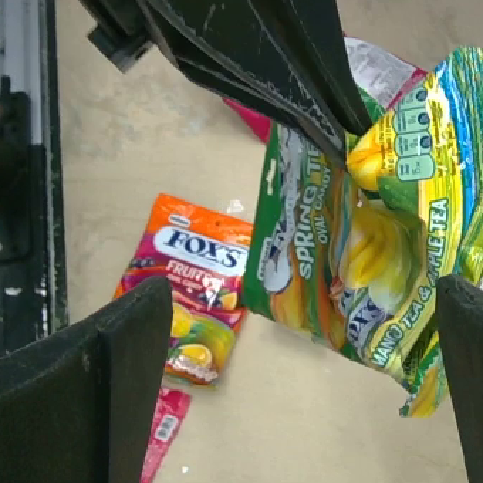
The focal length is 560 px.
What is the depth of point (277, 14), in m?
0.16
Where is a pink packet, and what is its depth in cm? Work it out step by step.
Pixel: (174, 402)
Opposite edges: (155, 473), (176, 390)
Apparent size = sqrt((176 - 155)**2 + (473 - 390)**2) = 86 px
True size ~ 7.3 cm
Distance from the camera = focal length * true size / apparent size = 560 * 7.3 / 86 = 47.5 cm
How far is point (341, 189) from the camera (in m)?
0.23
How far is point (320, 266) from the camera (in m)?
0.24
